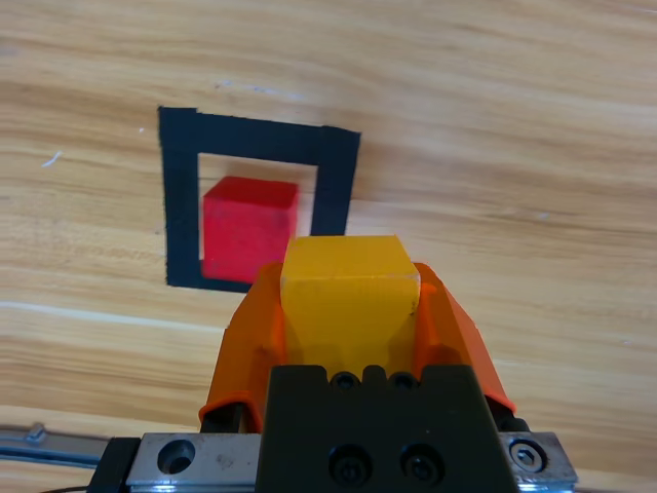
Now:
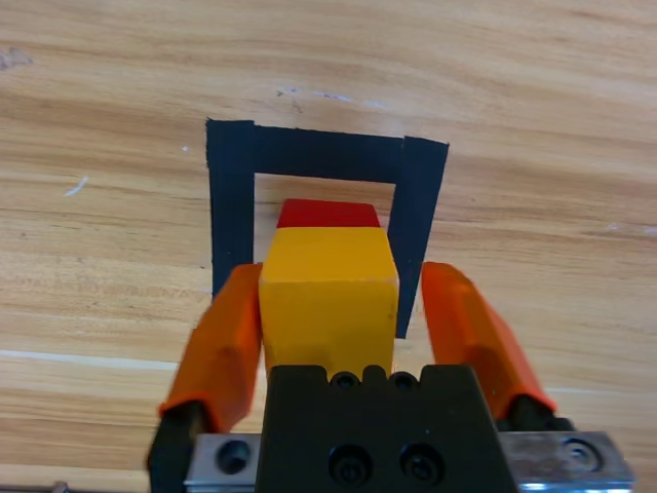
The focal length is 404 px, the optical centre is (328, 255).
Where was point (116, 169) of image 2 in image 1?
[84, 146]
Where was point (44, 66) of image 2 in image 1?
[25, 57]
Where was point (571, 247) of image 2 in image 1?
[474, 227]
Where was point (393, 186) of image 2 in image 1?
[316, 168]
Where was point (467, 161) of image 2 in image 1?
[376, 148]
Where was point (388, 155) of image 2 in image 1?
[309, 141]
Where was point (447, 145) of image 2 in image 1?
[359, 134]
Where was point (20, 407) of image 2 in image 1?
[3, 351]
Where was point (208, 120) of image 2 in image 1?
[159, 107]
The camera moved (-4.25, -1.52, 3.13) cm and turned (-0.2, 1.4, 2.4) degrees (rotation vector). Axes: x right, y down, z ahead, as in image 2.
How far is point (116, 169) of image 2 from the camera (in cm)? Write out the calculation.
Same point in image 1: (84, 146)
Lens distortion: small
With the camera's turn undone = (84, 146) rotated by (0.2, -1.4, -2.4) degrees = (66, 153)
Parallax in x = 66 - 116 = -50 px
Pixels from centre = 66 - 328 = -262 px
Depth = (focal length * move right - pixels from centre * move ahead) / parallax = (404 * (-4.25) - (-262) * 3.13) / (-50) = (-1717 - (-820.06)) / (-50) = -896.94 / (-50) = 17.9 cm
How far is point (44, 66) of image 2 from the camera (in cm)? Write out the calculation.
Same point in image 1: (25, 57)
Lens distortion: small
With the camera's turn undone = (25, 57) rotated by (0.2, -1.4, -2.4) degrees = (0, 65)
Parallax in x = 0 - 44 = -44 px
Pixels from centre = 0 - 328 = -328 px
Depth = (focal length * move right - pixels from centre * move ahead) / parallax = (404 * (-4.25) - (-328) * 3.13) / (-44) = (-1717 - (-1026.64)) / (-44) = -690.36 / (-44) = 15.7 cm
